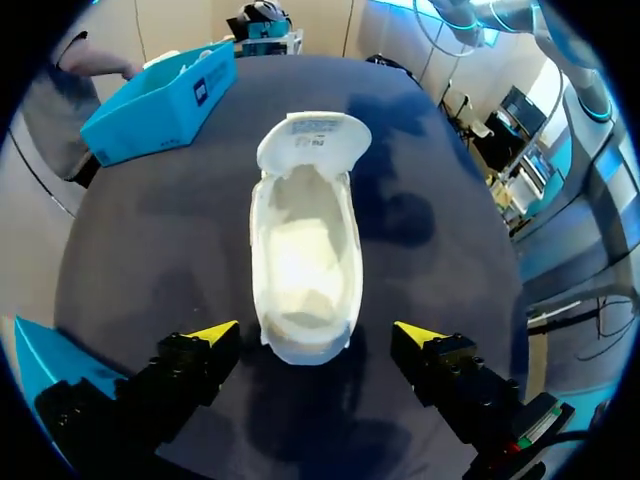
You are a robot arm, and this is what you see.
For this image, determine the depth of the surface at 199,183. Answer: It's 287 mm away.
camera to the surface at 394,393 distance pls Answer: About 192 mm.
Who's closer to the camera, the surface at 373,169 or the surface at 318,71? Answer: the surface at 373,169
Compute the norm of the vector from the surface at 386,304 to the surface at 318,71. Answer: ~695 mm
